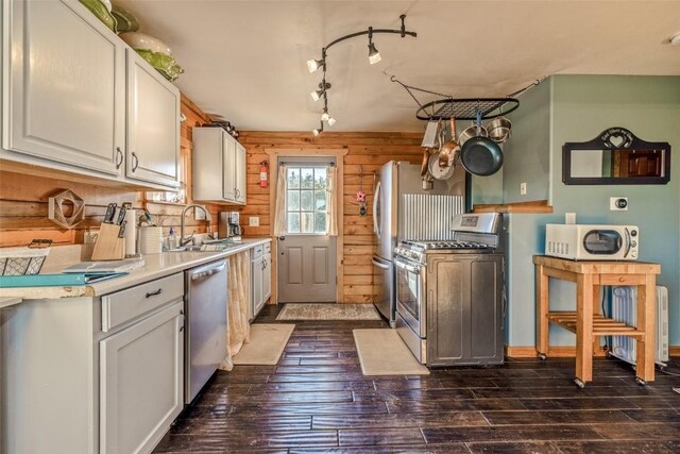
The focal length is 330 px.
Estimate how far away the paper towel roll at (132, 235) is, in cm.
209.5
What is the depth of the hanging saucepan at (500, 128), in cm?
291.6
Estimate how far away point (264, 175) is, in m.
4.492
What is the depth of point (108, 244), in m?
1.833
